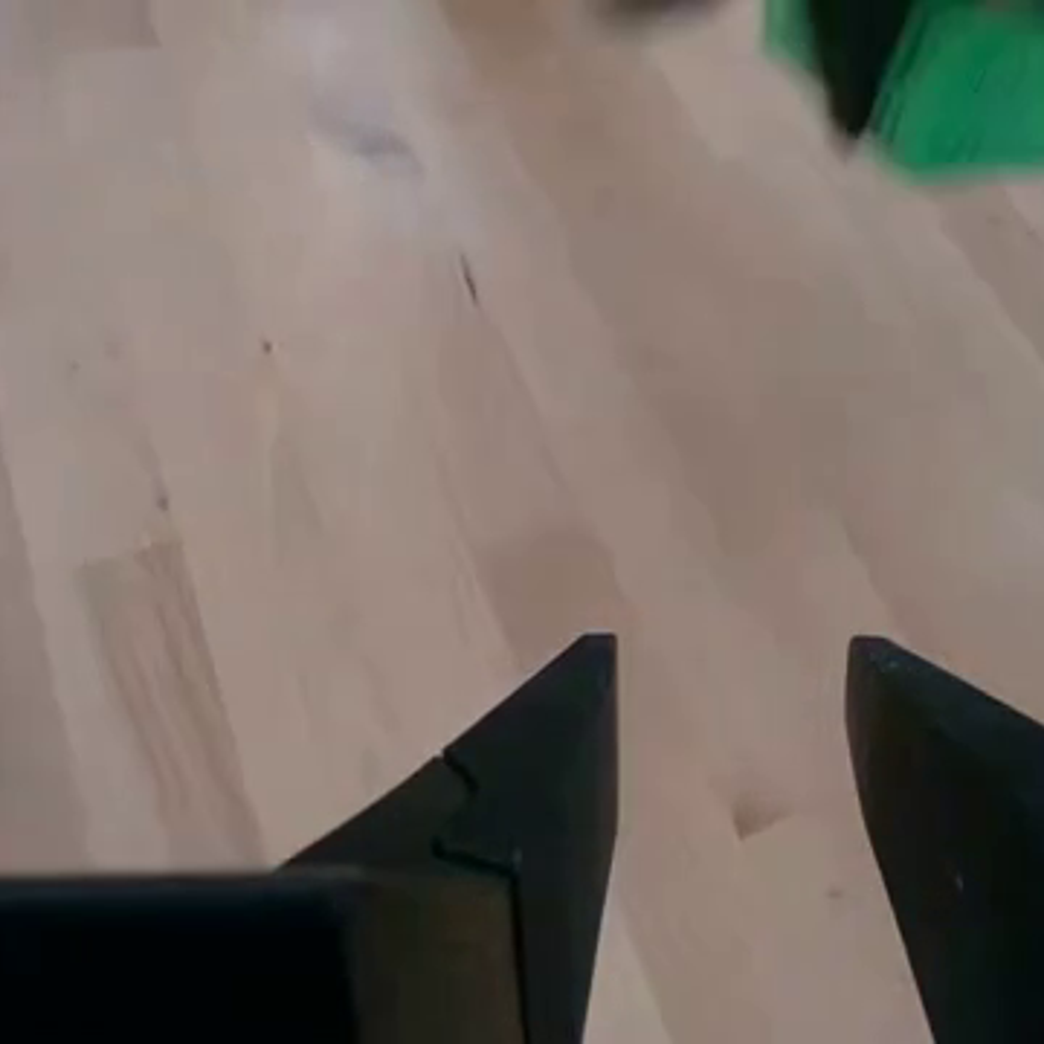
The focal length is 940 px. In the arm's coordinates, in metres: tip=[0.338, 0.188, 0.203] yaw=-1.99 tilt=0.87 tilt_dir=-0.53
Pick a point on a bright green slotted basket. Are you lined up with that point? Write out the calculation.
Bright green slotted basket: pixel (1030, 85)
Going straight down, the gripper lands at: (594, 900)
Offset right in the image ~ 0.111 m
Offset up in the image ~ 0.215 m
Image right, in the arm's axes = (cos(yaw), sin(yaw)) = (cos(-1.99), sin(-1.99)) = (-0.407, -0.913)
Image up, in the arm's axes = (-sin(yaw), cos(yaw)) = (0.913, -0.407)
Move = offset right * image right + offset up * image up = 0.111 * (-0.407, -0.913) + 0.215 * (0.913, -0.407) = (0.151, -0.189) m
Target = tip + move = (0.338, 0.188) + (0.151, -0.189) = (0.489, -0.001) m
Length of the move = sqrt(0.151**2 + (-0.189)**2) = 0.242 m
Lined up (within 0.02 m)? 0.242 >= 0.02, so no
